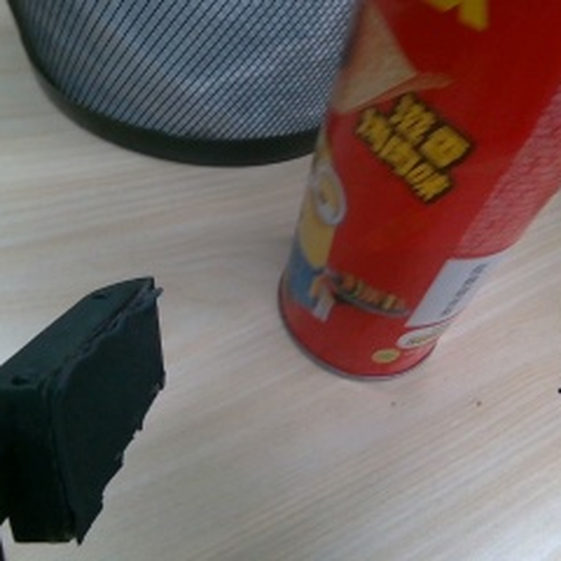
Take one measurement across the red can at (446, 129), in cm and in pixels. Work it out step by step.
Real size ≈ 6.0 cm
Endpoints: (348, 52), (541, 204)
Apparent size = √((541 - 348)² + (204 - 52)²) = 246 px
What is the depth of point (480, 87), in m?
0.10
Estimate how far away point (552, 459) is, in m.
0.19
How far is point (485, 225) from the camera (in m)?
0.13
